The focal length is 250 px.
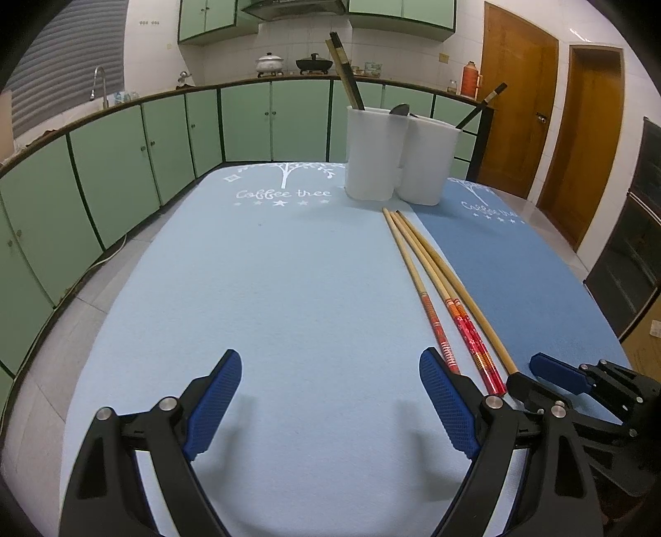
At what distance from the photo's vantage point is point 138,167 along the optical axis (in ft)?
3.329

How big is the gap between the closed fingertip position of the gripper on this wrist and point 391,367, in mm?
49

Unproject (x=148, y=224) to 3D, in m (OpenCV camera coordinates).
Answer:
(-1.122, -0.348, 1.240)

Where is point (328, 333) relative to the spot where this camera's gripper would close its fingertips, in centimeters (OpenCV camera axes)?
(-0.1, 0.1, 4.0)

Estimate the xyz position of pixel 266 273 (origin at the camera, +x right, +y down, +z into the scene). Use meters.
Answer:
(-0.055, -0.007, 0.212)

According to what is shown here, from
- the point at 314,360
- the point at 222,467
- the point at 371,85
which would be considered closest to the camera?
the point at 222,467

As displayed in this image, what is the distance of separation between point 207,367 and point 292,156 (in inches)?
80.01

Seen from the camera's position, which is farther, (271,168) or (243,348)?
(271,168)

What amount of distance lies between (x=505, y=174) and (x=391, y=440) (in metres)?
2.872

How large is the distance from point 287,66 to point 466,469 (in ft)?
8.610

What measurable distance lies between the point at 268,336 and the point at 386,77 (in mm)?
2426

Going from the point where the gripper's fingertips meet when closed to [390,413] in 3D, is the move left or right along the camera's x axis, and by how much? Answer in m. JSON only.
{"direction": "right", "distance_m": 0.035}

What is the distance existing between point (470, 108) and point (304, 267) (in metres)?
1.930

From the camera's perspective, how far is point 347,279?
21.1 cm

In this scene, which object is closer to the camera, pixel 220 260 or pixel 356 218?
pixel 220 260

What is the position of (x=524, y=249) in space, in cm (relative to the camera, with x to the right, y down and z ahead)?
(27.3, -4.5, 27.9)

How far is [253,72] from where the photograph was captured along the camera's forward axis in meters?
1.750

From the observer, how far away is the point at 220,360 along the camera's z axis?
97 mm

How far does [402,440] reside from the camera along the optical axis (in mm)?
117

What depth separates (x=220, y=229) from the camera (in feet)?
0.851

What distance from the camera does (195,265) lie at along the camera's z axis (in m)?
0.214

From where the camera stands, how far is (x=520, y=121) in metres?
1.585

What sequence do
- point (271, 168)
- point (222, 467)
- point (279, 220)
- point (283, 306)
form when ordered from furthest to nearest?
point (271, 168) → point (279, 220) → point (283, 306) → point (222, 467)

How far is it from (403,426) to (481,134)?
204.9cm

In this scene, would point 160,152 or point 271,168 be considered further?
point 160,152

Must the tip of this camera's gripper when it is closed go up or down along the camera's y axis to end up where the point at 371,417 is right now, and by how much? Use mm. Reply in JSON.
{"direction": "down", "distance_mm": 43}

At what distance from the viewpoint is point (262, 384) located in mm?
139
